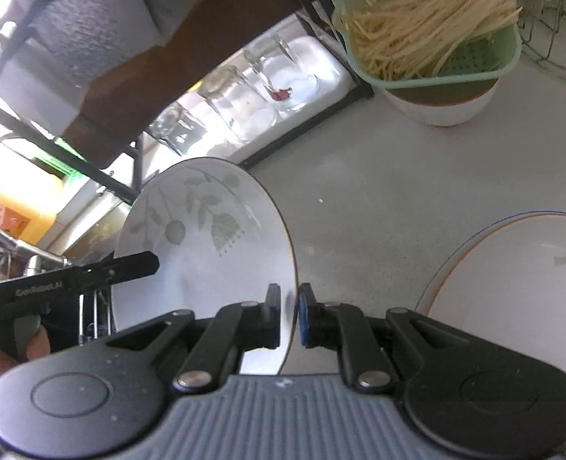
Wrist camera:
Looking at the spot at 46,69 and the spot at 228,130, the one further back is the spot at 228,130.
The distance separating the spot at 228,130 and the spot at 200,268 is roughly 22.4 cm.
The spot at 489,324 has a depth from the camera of 16.7 cm.
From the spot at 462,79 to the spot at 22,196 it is 72.7 cm.
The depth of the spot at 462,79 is 16.2 cm.
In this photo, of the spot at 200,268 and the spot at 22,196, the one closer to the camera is the spot at 200,268.
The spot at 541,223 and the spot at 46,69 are 39.7 cm apart.
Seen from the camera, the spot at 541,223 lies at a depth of 14.3 cm.
